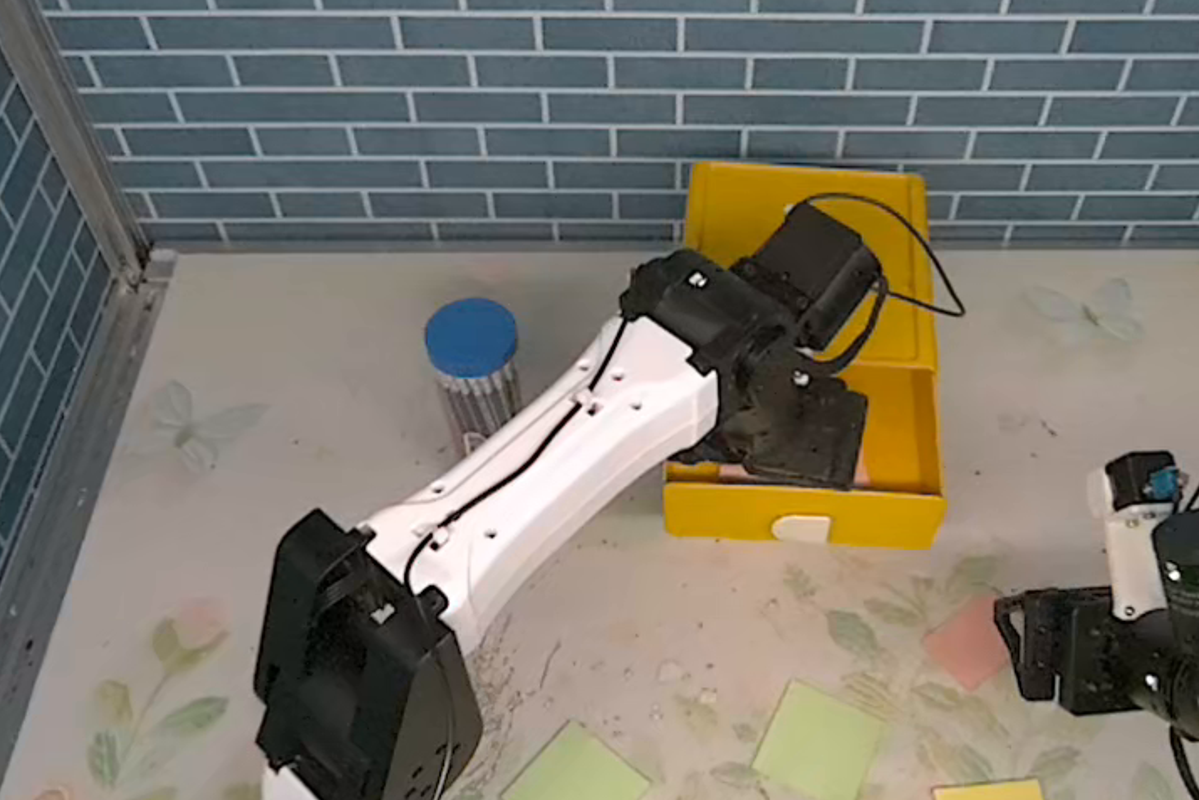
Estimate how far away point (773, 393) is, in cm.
65.6
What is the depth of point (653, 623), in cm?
97.5
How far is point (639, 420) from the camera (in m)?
0.58
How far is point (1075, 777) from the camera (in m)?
0.90
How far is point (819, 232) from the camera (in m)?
0.69
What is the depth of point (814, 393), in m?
0.78
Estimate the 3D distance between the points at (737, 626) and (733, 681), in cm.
4.9
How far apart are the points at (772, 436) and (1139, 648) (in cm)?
23.4
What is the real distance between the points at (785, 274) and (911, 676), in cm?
41.3
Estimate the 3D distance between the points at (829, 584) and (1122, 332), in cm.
41.1
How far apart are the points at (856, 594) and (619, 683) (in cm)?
20.4
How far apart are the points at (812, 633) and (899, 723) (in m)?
0.10
